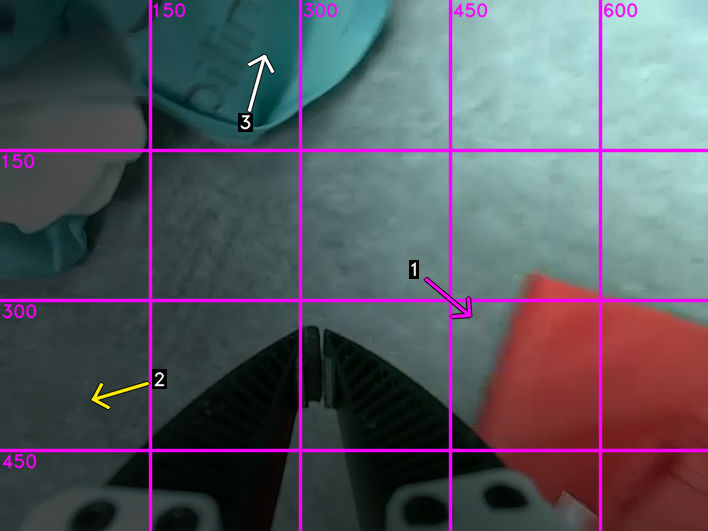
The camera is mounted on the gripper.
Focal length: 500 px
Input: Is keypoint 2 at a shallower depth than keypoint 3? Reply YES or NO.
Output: NO.
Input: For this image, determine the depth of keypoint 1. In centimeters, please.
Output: About 24.2 cm.
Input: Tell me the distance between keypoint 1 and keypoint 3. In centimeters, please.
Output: About 14.8 cm.
